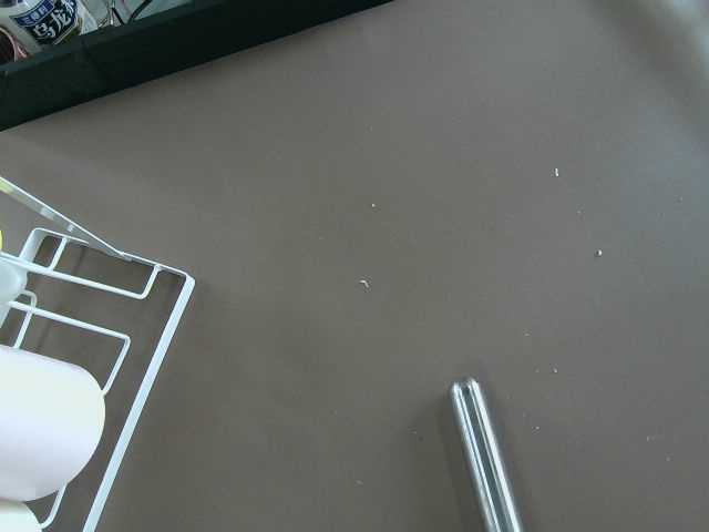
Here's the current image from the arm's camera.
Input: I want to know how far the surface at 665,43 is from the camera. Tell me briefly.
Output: I'd say 437 mm.
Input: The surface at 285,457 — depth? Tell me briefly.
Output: That's 354 mm.
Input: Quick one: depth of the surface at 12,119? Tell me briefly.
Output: Roughly 432 mm.
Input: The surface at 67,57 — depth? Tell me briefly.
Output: Its depth is about 400 mm.
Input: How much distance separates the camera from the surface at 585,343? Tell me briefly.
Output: Roughly 368 mm.
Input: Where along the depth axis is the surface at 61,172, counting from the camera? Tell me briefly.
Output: Roughly 423 mm.
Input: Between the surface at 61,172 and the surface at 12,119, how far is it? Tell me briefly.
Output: My estimate is 67 mm.
